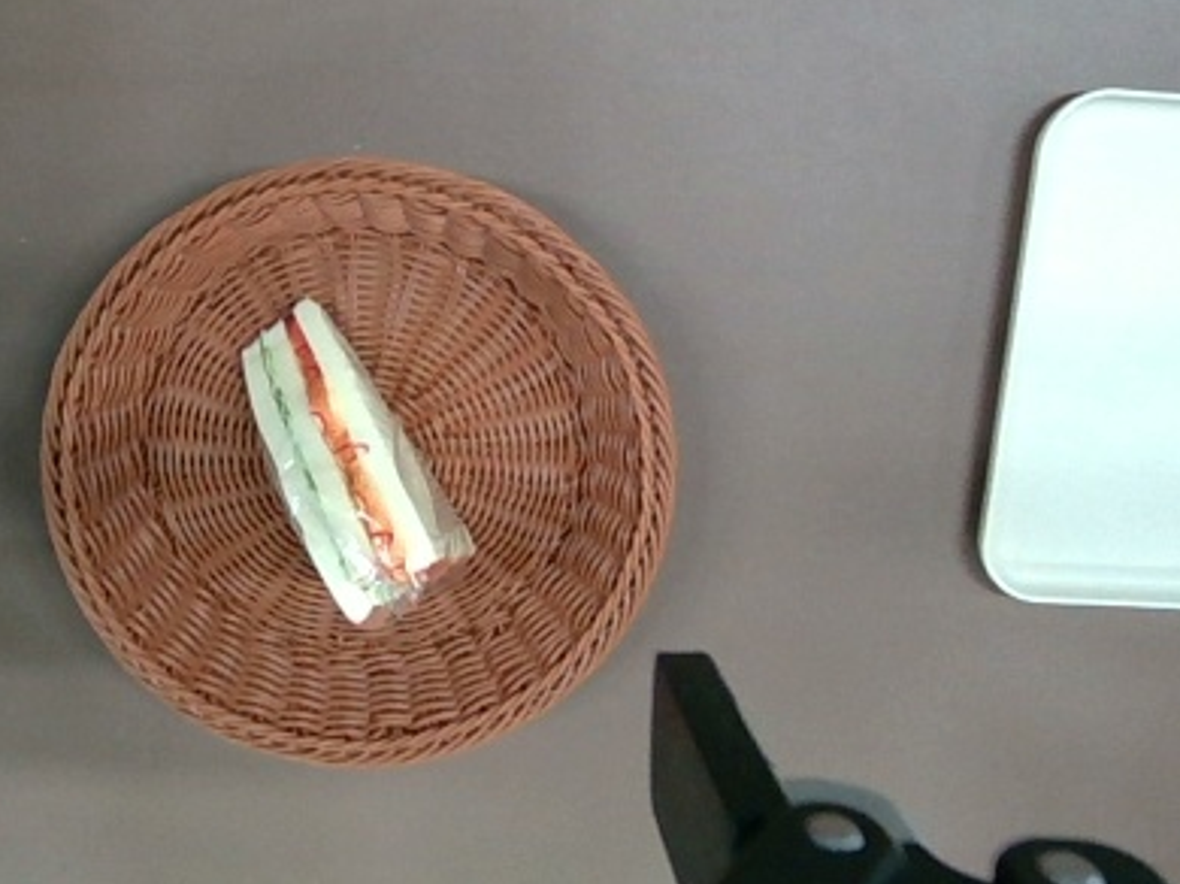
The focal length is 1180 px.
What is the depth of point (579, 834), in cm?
63.7
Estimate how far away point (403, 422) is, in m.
0.57
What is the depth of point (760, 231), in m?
0.58
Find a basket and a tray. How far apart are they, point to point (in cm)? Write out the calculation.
Basket: at (546, 600), depth: about 58.8 cm
Tray: at (1151, 419), depth: about 60.4 cm
Difference across the image: about 32.7 cm
Depth difference = 60.4 - 58.8 = 1.6 cm
Total distance = sqrt(difference across the image^2 + depth difference^2) = sqrt(32.7^2 + 1.6^2) = 32.7 cm
